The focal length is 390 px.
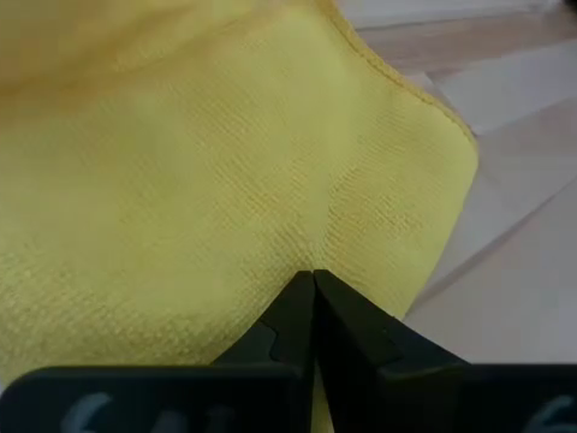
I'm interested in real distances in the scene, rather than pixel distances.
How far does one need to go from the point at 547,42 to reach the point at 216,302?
0.309 m

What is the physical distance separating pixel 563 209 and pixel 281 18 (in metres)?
0.153

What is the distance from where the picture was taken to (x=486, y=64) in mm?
227

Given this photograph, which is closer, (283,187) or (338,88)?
(283,187)

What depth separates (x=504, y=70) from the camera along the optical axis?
232mm

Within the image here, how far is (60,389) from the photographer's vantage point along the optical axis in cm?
3.4

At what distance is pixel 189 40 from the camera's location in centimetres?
13.6

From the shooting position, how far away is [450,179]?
0.509 ft

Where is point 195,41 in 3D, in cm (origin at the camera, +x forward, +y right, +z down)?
(13.7, -3.3, -6.2)

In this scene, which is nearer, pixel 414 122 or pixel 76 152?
pixel 76 152

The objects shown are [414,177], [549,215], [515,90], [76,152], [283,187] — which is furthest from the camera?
[515,90]

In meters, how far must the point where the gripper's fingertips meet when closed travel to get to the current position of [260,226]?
0.023

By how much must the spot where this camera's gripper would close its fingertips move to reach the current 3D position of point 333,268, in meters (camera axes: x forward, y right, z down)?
(0.008, 0.007, -0.004)

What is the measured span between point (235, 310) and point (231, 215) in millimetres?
28

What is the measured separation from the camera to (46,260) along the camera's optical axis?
8.5cm

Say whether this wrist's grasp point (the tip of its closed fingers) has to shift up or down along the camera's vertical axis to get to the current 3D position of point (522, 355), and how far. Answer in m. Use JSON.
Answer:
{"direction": "down", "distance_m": 0.025}

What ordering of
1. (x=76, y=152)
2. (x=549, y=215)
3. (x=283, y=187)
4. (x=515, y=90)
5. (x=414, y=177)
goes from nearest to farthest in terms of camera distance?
(x=76, y=152) < (x=283, y=187) < (x=414, y=177) < (x=549, y=215) < (x=515, y=90)

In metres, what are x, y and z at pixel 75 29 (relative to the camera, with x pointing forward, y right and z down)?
(0.116, -0.065, -0.057)

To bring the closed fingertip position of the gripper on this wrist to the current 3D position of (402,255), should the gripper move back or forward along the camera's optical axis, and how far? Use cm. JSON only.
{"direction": "forward", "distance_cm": 2.1}

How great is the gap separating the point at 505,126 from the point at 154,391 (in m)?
0.214

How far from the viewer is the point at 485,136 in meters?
0.187

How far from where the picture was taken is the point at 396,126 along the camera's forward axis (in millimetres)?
159

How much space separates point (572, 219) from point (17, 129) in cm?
21.9

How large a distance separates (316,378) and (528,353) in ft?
0.270

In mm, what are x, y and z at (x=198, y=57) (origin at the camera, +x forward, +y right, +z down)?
(134, -31, -55)

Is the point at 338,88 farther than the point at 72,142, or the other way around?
the point at 338,88

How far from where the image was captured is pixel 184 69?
0.129 meters
